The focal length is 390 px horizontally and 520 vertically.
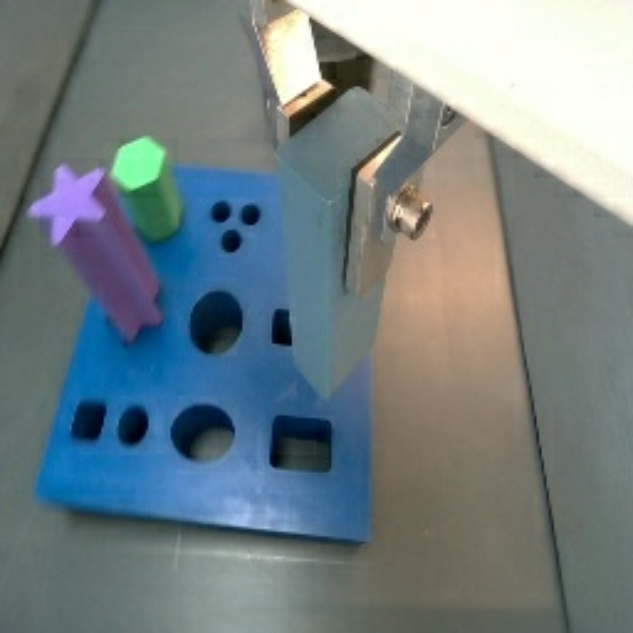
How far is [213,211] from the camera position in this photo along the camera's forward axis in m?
0.351

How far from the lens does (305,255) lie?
15.1 cm

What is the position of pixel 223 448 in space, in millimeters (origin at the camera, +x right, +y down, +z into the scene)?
(-71, 81, 322)

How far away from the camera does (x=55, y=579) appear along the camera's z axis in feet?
0.943

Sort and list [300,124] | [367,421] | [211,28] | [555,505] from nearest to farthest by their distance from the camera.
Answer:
[300,124], [367,421], [555,505], [211,28]

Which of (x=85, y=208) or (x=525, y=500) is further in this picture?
(x=525, y=500)

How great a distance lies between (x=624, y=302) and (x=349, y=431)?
23.5 centimetres

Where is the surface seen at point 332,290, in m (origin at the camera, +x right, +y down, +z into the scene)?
(0.009, -0.009, 0.154)

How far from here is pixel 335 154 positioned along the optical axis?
0.127m

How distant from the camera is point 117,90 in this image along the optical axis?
0.470 m

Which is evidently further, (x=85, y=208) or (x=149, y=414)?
(x=149, y=414)

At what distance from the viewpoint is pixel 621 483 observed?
10.91 inches

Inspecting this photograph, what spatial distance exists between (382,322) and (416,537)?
141 millimetres

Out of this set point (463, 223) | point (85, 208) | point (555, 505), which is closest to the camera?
point (85, 208)

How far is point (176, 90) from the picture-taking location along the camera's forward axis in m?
0.470

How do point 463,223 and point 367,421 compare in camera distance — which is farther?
point 463,223

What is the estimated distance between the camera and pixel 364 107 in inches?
5.43

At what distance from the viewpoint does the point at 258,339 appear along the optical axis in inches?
11.90

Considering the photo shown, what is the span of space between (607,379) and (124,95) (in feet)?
1.779

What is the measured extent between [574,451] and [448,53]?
12.41 inches

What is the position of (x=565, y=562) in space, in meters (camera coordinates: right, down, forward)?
(0.192, 0.137, 0.287)

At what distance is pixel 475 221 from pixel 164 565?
0.375m

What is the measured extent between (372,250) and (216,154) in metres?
0.341
